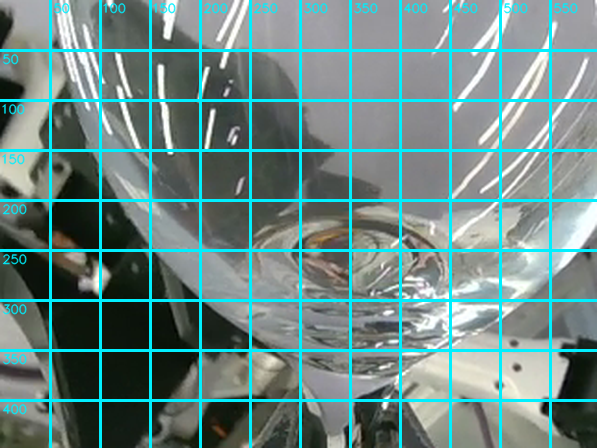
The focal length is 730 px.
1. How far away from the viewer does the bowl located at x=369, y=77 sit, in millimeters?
92
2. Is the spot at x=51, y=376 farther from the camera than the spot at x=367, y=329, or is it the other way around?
spot at x=51, y=376
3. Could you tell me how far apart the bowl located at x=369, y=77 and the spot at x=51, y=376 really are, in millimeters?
215
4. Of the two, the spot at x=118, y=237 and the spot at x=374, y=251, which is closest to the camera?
spot at x=374, y=251
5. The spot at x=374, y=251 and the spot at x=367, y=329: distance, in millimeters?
12
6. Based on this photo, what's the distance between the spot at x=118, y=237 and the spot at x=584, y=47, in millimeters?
246
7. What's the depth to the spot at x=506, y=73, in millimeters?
93
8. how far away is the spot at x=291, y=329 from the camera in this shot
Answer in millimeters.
107
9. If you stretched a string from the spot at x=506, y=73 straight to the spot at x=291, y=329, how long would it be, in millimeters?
46
